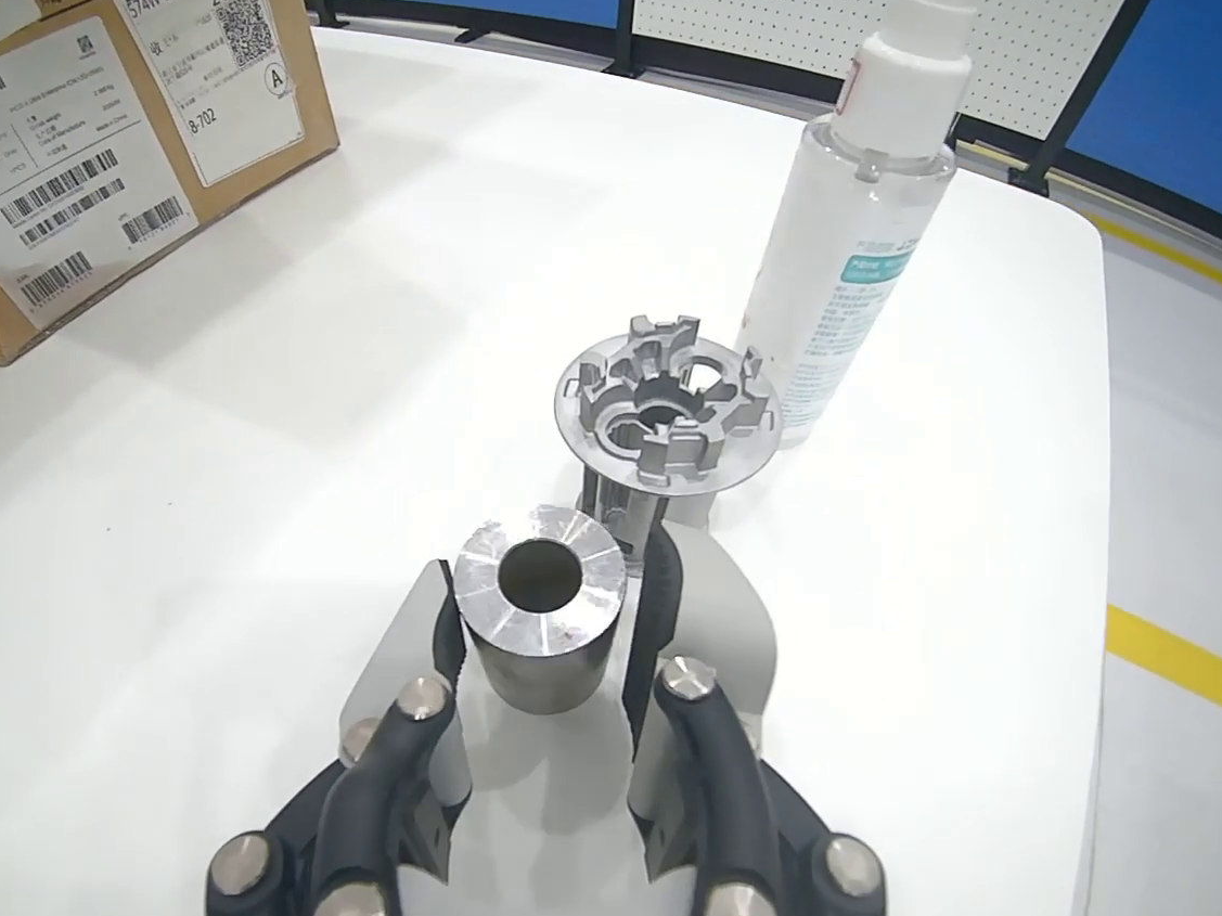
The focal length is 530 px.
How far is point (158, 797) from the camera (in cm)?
13.7
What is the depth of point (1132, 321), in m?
1.243
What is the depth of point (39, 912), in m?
0.122
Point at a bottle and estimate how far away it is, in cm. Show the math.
Location: (859, 253)
Opposite edges: (792, 164), (925, 233)
Size in the image = √((925 - 792)² + (233 - 164)²) = 150 px
True size ≈ 3.8 cm
Depth = focal length · true size / size in the image = 530 · 3.8 / 150 = 13.4 cm
